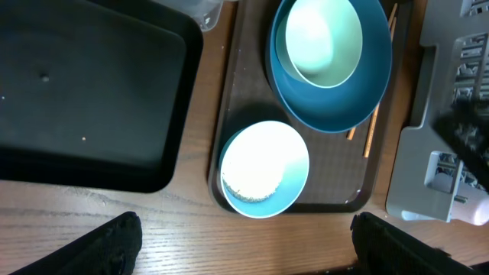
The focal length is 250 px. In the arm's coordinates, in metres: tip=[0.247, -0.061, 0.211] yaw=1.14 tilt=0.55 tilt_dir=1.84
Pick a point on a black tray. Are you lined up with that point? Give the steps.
Black tray: pixel (101, 56)
Going straight down, the gripper lands at: (167, 147)
Offset right in the picture ~ -0.063 m
Offset up in the picture ~ 0.097 m
Picture right, in the arm's axes = (cos(yaw), sin(yaw)) = (cos(1.14), sin(1.14)) = (0.418, 0.909)
Picture up, in the arm's axes = (-sin(yaw), cos(yaw)) = (-0.909, 0.418)
Move = offset right * picture right + offset up * picture up = -0.063 * (0.418, 0.909) + 0.097 * (-0.909, 0.418) = (-0.115, -0.017) m
Goal = tip + move = (0.247, -0.061) + (-0.115, -0.017) = (0.132, -0.078) m
Length of the move = sqrt((-0.115)**2 + (-0.017)**2) = 0.116 m
Lined up (within 0.02 m)? 0.116 >= 0.02, so no
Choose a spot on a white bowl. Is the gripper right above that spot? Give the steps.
White bowl: pixel (319, 38)
Going straight down, the gripper lands at: (167, 147)
Offset right in the picture ~ 0.206 m
Offset up in the picture ~ 0.144 m
Picture right, in the arm's axes = (cos(yaw), sin(yaw)) = (cos(1.14), sin(1.14)) = (0.418, 0.909)
Picture up, in the arm's axes = (-sin(yaw), cos(yaw)) = (-0.909, 0.418)
Move = offset right * picture right + offset up * picture up = 0.206 * (0.418, 0.909) + 0.144 * (-0.909, 0.418) = (-0.045, 0.247) m
Goal = tip + move = (0.247, -0.061) + (-0.045, 0.247) = (0.202, 0.186) m
Length of the move = sqrt((-0.045)**2 + 0.247**2) = 0.251 m
Lined up (within 0.02 m)? 0.251 >= 0.02, so no
